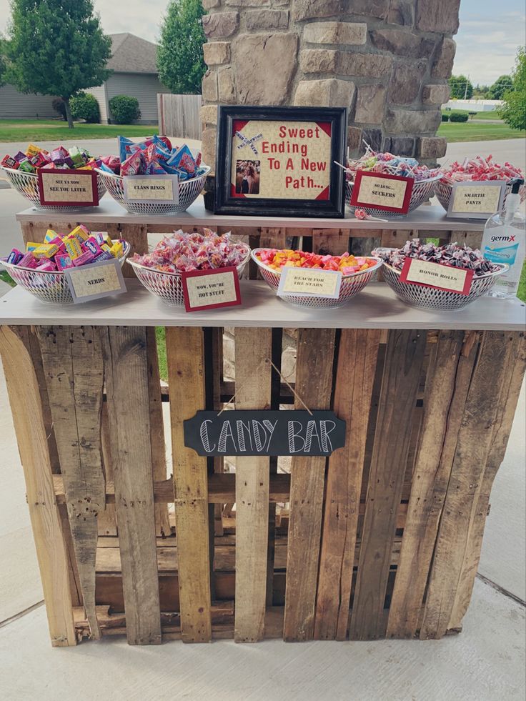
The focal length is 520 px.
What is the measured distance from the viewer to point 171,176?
141 cm

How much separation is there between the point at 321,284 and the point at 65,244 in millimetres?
611

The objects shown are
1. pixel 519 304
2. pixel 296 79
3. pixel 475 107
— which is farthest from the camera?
pixel 475 107

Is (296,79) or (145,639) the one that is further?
(296,79)

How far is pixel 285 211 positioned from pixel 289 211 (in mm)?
11

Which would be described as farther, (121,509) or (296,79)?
(296,79)

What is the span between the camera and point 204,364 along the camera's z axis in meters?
1.29

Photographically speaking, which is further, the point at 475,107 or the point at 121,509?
the point at 475,107

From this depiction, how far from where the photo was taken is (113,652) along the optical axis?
1587mm

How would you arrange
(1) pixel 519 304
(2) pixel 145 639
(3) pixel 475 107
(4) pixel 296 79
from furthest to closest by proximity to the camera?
(3) pixel 475 107 → (4) pixel 296 79 → (2) pixel 145 639 → (1) pixel 519 304

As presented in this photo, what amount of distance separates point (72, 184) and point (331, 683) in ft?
5.26

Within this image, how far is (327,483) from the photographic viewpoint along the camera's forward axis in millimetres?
1449

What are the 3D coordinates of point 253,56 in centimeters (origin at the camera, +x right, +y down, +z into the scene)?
(-4, -125, 220)

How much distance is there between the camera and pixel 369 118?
217 centimetres

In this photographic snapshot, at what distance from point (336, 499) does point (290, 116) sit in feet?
3.56

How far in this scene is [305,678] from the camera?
1.52 meters

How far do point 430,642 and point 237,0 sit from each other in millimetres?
2524

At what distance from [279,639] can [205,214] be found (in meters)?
1.34

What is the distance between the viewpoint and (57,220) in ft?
4.76

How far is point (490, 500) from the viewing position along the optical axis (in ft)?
7.54

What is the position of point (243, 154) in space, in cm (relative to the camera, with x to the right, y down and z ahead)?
(-6, -56, 148)

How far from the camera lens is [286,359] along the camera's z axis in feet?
7.83

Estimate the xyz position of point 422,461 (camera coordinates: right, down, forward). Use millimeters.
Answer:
(442, 310, 1439)
